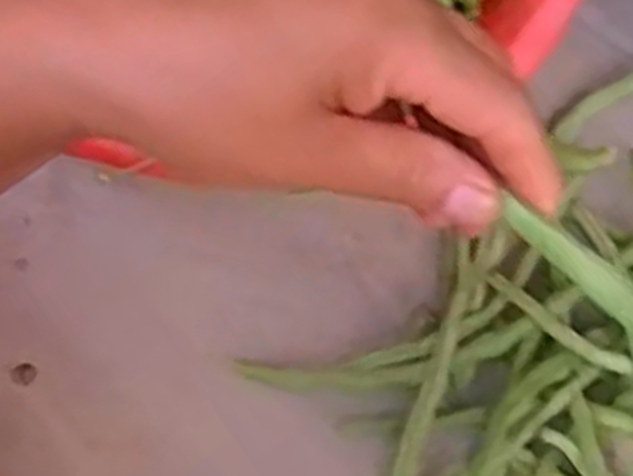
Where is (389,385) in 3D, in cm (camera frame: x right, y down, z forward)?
(3.5, 7.2, 53.0)

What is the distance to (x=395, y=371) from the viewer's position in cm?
52.9

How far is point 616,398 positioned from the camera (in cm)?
53.9

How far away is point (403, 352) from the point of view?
0.531 m

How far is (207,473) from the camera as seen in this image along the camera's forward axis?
1.718 feet

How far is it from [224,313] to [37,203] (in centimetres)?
11.7

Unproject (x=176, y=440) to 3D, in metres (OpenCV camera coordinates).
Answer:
(-0.070, 0.100, 0.525)

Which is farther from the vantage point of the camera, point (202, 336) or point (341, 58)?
point (202, 336)

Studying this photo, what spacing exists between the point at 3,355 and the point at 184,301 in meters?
0.096

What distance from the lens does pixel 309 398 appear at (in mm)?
538

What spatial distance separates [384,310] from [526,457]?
0.325ft

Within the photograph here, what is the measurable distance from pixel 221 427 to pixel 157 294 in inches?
2.96

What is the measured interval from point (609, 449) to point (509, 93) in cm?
30.2

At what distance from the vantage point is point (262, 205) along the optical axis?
569 millimetres

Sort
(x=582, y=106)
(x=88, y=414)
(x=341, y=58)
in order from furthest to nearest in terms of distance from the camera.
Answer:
1. (x=582, y=106)
2. (x=88, y=414)
3. (x=341, y=58)

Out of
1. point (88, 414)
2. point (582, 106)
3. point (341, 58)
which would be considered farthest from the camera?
point (582, 106)

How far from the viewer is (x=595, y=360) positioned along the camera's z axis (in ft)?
1.714

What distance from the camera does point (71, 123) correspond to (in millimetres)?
267

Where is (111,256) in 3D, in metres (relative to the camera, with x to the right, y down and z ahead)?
(-0.109, 0.010, 0.552)

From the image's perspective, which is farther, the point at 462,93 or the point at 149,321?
the point at 149,321

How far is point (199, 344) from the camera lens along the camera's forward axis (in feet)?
1.771

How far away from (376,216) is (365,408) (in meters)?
0.108

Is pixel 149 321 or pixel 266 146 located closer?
pixel 266 146
